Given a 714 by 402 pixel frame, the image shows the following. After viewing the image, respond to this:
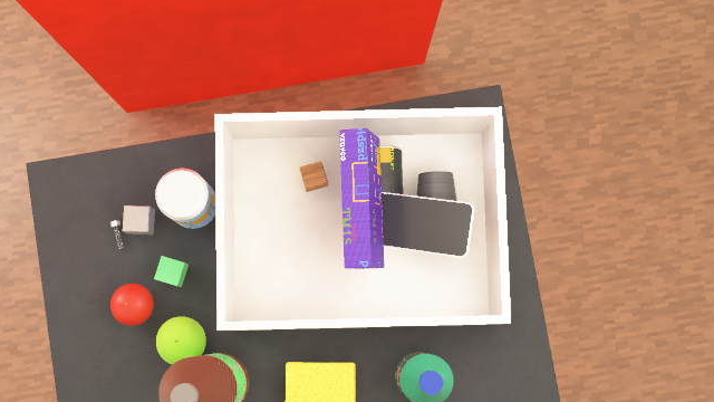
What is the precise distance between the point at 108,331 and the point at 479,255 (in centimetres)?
56.4

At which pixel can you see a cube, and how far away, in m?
(314, 176), 1.377 m

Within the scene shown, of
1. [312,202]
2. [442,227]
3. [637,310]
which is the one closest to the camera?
[442,227]

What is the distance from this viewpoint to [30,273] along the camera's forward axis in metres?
2.271

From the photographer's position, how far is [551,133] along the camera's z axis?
91.97 inches

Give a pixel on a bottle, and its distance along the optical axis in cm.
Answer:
[202, 389], 109.3 cm

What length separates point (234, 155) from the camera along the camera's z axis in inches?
55.70

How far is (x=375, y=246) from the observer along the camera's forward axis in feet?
4.159

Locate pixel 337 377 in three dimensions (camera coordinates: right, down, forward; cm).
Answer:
(-2.8, 25.4, 133.6)

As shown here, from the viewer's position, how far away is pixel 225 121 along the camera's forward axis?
130.3 centimetres

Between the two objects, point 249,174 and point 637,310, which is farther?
point 637,310

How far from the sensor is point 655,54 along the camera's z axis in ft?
7.768

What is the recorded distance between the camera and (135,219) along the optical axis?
136.3 centimetres

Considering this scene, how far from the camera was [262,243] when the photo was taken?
54.98 inches

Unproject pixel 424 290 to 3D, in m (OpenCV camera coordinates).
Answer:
(0.100, 0.134, 1.390)

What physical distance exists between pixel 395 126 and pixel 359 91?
997 millimetres

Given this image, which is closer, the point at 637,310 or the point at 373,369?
the point at 373,369

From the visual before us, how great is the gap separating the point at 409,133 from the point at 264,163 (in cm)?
22.4

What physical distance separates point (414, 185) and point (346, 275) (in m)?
0.169

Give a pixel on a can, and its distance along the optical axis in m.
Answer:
(185, 198), 1.297 m
